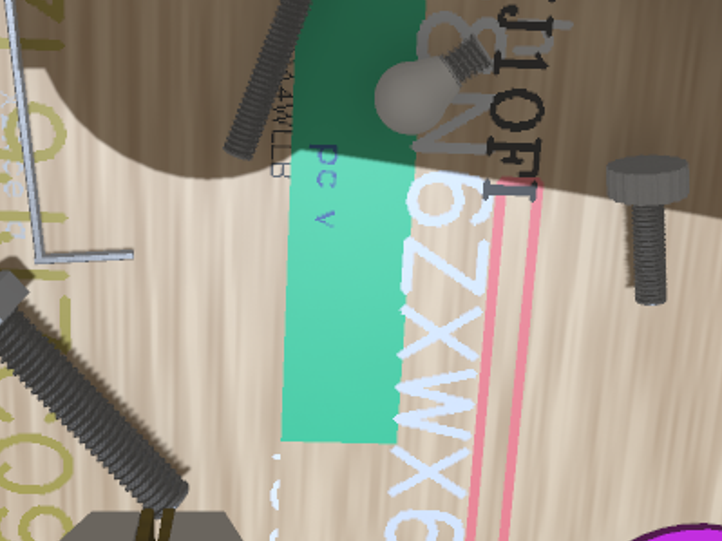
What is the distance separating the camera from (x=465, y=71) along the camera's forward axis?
0.322 metres

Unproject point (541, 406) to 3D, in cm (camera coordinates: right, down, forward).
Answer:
(6.0, 4.5, 37.4)

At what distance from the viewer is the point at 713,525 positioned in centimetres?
39.2

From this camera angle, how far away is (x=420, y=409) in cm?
37.2

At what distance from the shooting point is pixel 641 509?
0.389m

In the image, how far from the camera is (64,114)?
33.2 cm

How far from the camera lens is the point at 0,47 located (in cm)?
32.4

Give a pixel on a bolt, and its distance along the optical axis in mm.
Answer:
[277,49], 320 mm

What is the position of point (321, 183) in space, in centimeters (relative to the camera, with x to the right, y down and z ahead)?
(-1.2, -2.7, 34.5)

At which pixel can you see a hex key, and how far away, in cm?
[29,156], 33.3 cm

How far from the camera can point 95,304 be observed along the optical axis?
35.2 cm

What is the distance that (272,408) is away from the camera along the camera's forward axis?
368 mm

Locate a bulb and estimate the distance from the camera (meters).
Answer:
(427, 87), 0.317 meters
